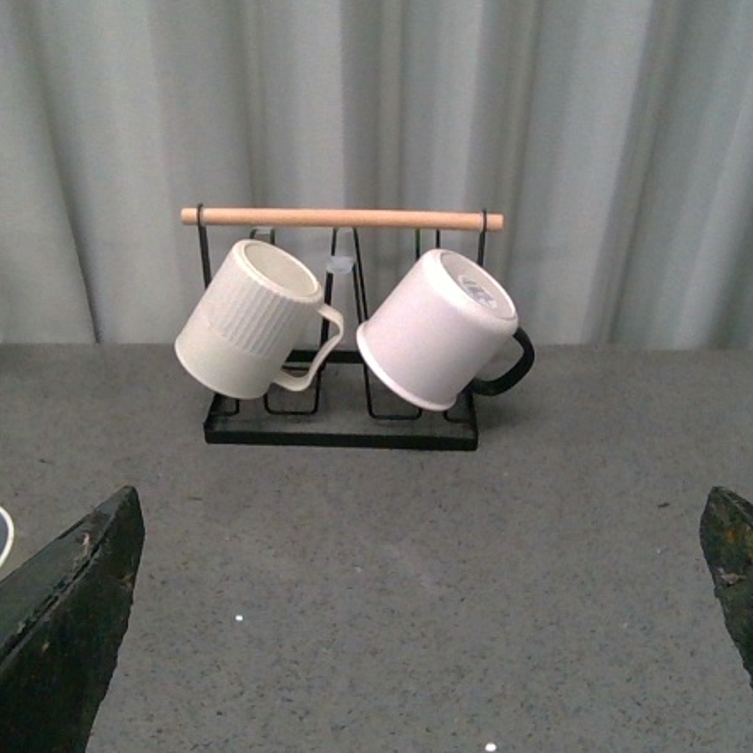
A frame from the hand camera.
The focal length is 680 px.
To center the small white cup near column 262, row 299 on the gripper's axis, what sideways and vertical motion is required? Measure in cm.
Left: 7 cm, then down: 14 cm

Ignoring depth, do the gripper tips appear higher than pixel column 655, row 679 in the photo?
Yes

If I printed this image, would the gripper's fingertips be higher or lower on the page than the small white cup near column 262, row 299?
Lower

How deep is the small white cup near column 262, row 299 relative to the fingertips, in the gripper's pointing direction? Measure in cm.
35 cm

